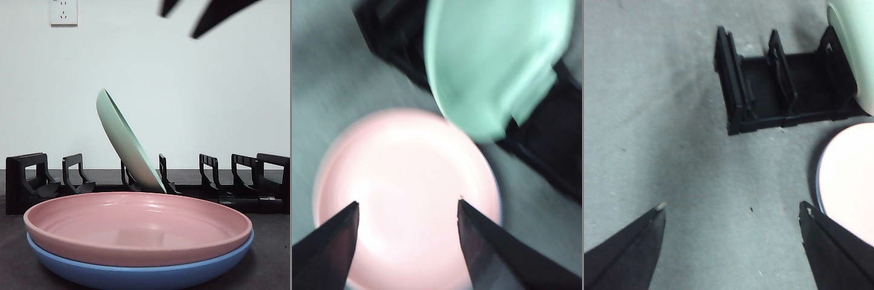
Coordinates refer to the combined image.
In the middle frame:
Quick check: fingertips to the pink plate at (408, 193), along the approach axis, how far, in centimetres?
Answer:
18.0 centimetres
